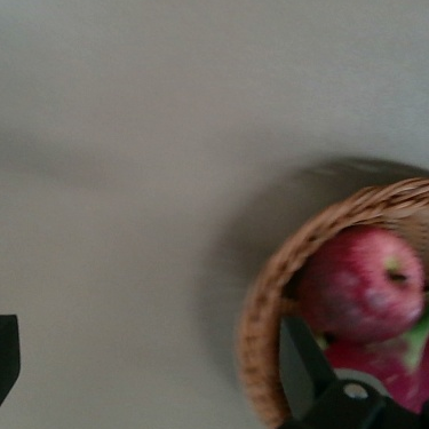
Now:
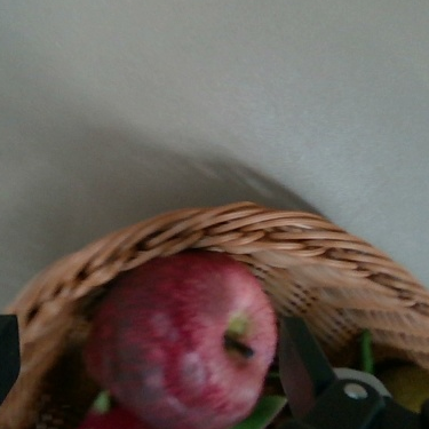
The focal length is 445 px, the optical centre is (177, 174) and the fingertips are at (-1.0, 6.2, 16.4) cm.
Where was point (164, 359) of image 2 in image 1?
[355, 297]
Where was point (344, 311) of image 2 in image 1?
out of view
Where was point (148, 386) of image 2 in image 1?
[351, 315]
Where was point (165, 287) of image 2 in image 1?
[338, 257]
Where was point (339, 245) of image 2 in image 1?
out of view
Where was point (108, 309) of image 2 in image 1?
[306, 282]
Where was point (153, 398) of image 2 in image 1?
[357, 321]
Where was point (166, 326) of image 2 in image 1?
[348, 278]
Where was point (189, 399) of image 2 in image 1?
[378, 315]
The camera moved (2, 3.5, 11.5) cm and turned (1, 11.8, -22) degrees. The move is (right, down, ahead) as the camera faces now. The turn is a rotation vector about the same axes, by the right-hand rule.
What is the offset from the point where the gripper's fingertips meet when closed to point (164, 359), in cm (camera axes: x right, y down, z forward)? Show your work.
In image 1: (355, 297)
Lens distortion: small
Without the rotation = (355, 297) rotated by (-1, -11.8, 22) degrees = (202, 338)
Shift in x = 202 - 164 = 38 px
Pixels from centre = 202 - 177 = 25 px
Depth = (focal length * move right - pixels from centre * move ahead) / shift = (445 * 2 - 25 * 11.5) / 38 = (890 - 287.5) / 38 = 602.5 / 38 = 15.9 cm
Right of the camera = (x - centre x) * depth / focal length = (164 - 177) * 15.9 / 445 = -0.5 cm
Down from the camera = (y - centre y) * depth / focal length = (359 - 174) * 15.9 / 445 = 6.6 cm
Offset = (right, down, depth) - fingertips = (-0.5, 6.6, 15.9) - (-1.0, 6.2, 16.4) = (0.5, 0.4, -0.5) cm
Would closing now pinch that exact spot? yes
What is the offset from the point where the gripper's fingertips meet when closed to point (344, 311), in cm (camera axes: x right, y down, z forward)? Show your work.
In image 1: out of view, so can't triangulate
Depth: about 25.5 cm
Right of the camera = (x - centre x) * depth / focal length = (344 - 177) * 25.5 / 445 = 9.6 cm
Down from the camera = (y - centre y) * depth / focal length = (311 - 174) * 25.5 / 445 = 7.9 cm
Offset = (right, down, depth) - fingertips = (9.6, 7.9, 25.5) - (-1.0, 6.2, 16.4) = (10.6, 1.7, 9.1) cm
Would closing now pinch that exact spot? no
